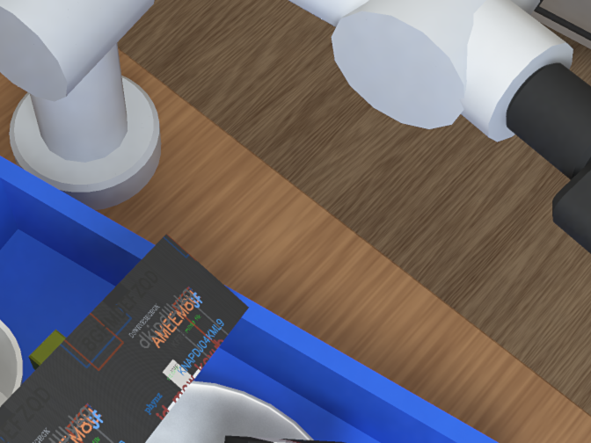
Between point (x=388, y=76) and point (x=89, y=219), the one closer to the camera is point (x=388, y=76).
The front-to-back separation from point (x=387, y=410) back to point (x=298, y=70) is 111.5 cm.
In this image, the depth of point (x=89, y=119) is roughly 74.1 cm.
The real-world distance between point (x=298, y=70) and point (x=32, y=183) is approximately 110.4 cm.
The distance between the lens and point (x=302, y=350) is 68.1 cm.
